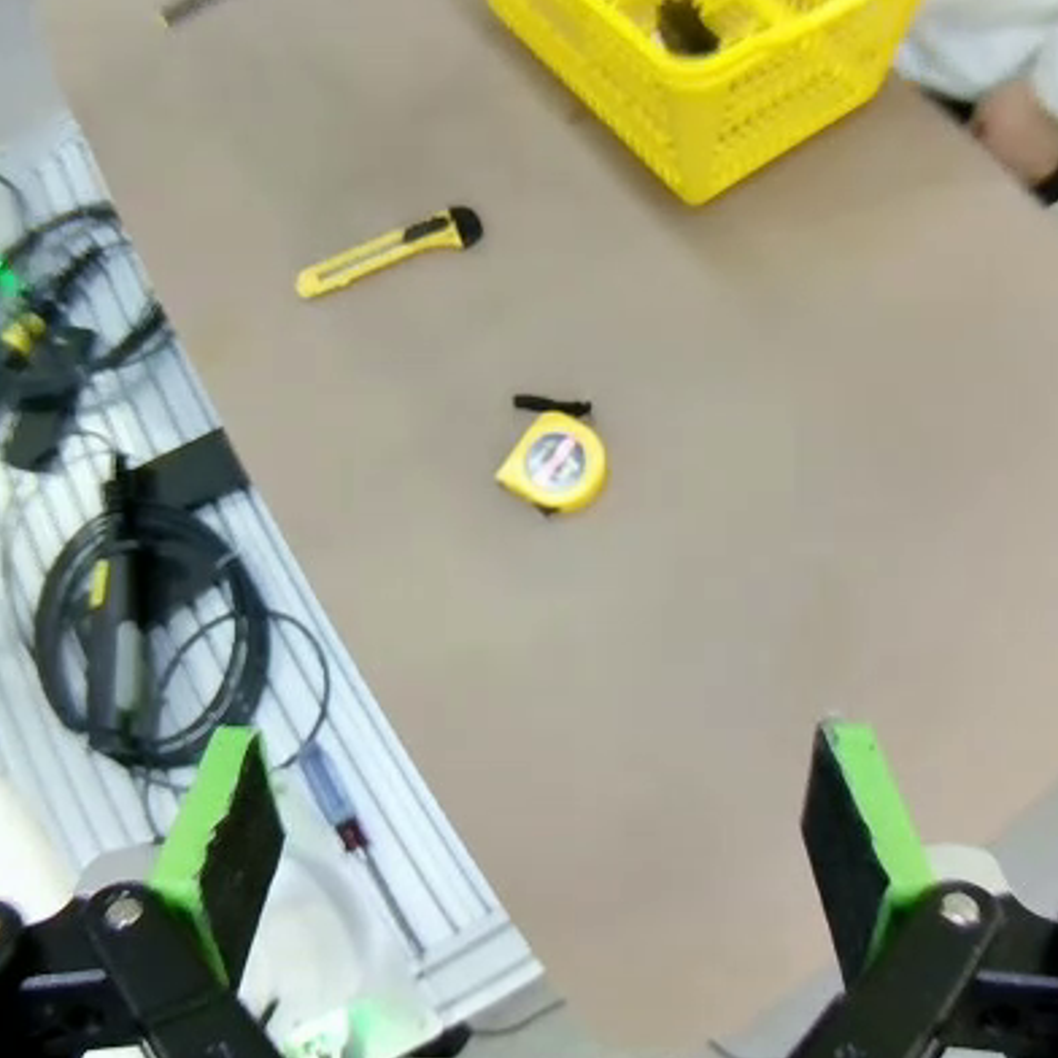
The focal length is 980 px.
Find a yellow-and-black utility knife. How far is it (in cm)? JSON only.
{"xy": [452, 230], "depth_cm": 70.5}
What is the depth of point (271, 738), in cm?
74.6
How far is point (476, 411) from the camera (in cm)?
66.2
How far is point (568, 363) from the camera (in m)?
0.665
